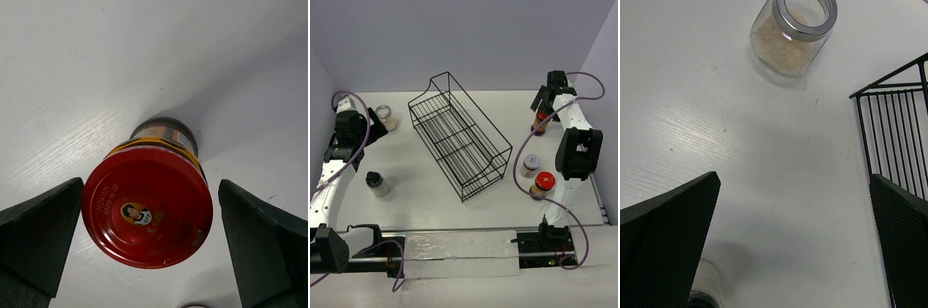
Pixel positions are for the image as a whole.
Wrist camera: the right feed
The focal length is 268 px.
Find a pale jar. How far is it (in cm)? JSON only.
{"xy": [794, 27], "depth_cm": 26.5}
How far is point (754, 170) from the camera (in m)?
0.338
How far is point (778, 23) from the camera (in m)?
0.271
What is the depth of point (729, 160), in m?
0.329
